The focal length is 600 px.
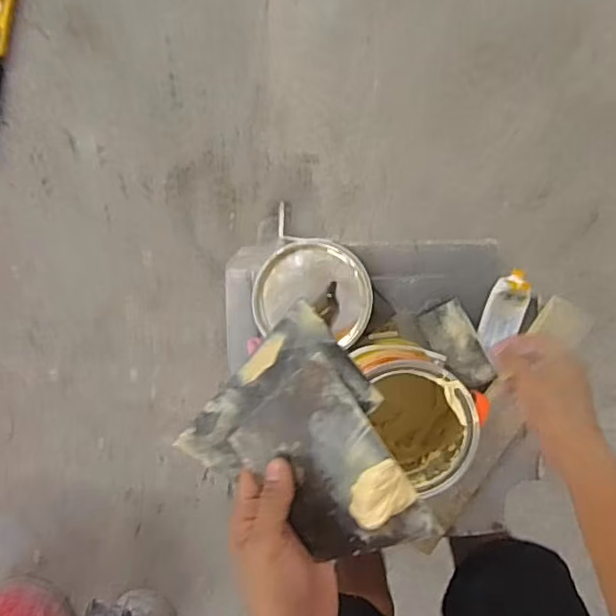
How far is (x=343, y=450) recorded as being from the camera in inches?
15.70

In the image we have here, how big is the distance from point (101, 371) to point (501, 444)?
2.919ft

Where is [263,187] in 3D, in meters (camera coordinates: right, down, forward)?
(-0.088, -0.244, 1.240)

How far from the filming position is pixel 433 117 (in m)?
1.191

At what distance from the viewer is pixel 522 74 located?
117.2cm

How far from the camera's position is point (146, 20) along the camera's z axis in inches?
49.72

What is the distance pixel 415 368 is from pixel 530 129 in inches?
28.97

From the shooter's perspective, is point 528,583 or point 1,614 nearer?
point 528,583

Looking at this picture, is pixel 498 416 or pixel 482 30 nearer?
pixel 498 416

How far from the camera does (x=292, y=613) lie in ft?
1.230

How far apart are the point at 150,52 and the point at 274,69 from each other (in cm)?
26.0

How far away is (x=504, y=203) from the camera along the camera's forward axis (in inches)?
45.04

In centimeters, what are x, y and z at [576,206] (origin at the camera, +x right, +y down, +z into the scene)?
(53.1, -19.9, 118.2)

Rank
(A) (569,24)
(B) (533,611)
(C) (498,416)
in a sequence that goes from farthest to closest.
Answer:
(A) (569,24) → (C) (498,416) → (B) (533,611)

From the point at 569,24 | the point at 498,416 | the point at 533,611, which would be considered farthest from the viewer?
the point at 569,24

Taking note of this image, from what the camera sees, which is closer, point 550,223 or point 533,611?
point 533,611

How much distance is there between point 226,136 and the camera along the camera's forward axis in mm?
1241

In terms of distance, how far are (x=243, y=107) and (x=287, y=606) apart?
104.7 cm

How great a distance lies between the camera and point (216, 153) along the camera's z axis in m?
1.248

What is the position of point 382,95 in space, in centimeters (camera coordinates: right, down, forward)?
(14.9, -41.7, 120.4)

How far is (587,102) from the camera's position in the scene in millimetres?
1165

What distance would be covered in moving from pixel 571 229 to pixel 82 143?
100.8cm

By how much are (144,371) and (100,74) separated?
2.040 feet
